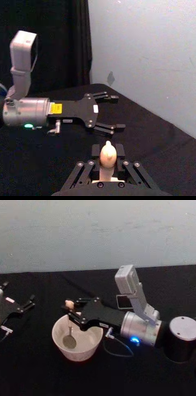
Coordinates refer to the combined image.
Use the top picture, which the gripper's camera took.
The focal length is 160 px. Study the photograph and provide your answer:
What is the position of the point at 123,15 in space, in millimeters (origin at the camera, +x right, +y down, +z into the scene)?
(98, -312, 604)

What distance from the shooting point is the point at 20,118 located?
28.4 cm

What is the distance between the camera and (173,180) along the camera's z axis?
1.043 feet

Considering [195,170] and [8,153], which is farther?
[8,153]

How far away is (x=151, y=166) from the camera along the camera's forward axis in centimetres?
35.1

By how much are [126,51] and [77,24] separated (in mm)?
350

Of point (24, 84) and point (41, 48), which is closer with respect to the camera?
point (24, 84)

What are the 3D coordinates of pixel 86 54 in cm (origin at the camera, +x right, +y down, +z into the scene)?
(-6.2, -24.1, 89.2)

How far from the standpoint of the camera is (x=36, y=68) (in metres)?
0.838

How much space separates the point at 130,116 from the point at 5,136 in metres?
0.382

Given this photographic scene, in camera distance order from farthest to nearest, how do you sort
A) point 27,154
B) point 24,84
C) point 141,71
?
point 141,71 → point 27,154 → point 24,84

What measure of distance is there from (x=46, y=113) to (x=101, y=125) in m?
0.102

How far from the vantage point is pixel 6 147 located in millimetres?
403

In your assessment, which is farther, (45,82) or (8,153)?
(45,82)

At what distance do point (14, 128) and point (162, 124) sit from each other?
44.7 centimetres

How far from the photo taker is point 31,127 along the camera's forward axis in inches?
11.83

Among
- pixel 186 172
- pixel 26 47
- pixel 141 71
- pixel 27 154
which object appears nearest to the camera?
pixel 26 47

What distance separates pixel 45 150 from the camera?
1.304 ft

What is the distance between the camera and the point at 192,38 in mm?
397

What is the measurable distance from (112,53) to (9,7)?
0.493 meters

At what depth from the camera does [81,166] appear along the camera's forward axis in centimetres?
12.8

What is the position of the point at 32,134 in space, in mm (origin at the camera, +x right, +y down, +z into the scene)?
(-186, 103, 454)

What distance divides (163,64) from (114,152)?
42.5cm
